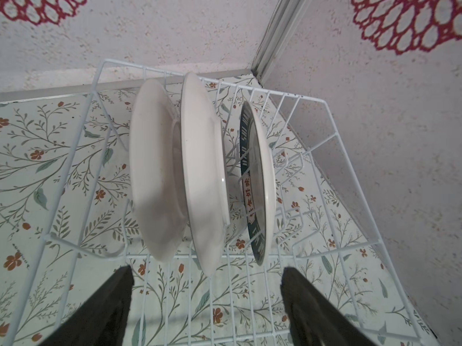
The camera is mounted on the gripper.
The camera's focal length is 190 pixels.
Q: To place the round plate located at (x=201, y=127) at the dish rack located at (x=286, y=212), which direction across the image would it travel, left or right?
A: right
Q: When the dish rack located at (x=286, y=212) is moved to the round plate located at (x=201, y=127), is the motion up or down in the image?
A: up
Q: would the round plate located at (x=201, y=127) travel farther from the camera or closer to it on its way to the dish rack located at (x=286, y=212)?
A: farther
